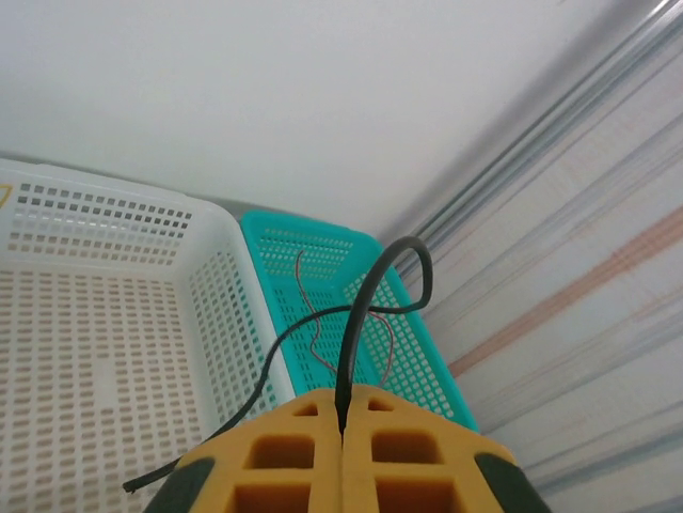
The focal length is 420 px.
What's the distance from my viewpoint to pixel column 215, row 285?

Pixel column 215, row 285 sits about 48.5 centimetres away.

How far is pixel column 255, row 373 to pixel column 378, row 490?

Best guess: 37.8 centimetres.

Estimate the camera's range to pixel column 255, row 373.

Close to 41.4 centimetres.

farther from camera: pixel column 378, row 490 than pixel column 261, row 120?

No.

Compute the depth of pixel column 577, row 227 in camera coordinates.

66.2 centimetres from the camera.

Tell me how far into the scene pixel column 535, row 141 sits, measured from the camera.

That's 71.8 centimetres.

